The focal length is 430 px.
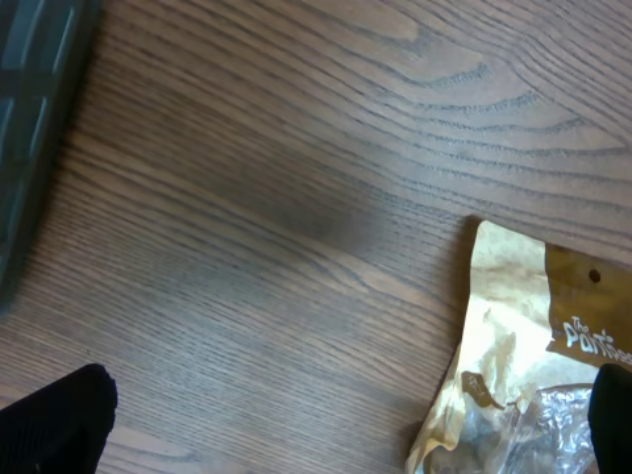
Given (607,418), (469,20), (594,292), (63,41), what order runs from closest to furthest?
(607,418) → (63,41) → (469,20) → (594,292)

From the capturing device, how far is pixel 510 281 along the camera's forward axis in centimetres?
22.2

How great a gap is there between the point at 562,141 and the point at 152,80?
8.61 inches

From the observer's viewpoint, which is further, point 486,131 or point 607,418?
point 486,131

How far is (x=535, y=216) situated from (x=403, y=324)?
0.099 metres

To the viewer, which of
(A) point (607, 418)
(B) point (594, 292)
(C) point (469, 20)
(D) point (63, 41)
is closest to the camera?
(A) point (607, 418)

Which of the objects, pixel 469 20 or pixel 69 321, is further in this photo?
pixel 69 321

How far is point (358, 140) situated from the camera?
0.226m

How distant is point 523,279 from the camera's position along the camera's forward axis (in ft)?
0.732

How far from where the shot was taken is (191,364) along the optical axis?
263mm

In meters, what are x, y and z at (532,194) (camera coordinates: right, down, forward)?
(0.122, -0.024, 0.232)

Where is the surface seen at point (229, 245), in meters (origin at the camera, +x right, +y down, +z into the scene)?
(-0.047, 0.005, 0.242)

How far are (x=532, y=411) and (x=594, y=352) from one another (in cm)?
5.0

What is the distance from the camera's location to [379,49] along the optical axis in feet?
0.702

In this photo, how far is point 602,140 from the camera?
8.81 inches

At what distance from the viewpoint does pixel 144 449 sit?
11.06 inches

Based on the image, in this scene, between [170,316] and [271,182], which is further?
[170,316]

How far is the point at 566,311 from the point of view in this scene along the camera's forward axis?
21.9 cm

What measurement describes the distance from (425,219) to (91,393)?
19.0 cm

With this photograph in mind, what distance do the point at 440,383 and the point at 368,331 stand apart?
60 mm

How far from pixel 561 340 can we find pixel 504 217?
72mm

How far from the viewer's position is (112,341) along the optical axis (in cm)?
25.9

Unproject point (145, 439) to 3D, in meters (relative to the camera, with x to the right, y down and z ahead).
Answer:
(-0.108, 0.129, 0.279)
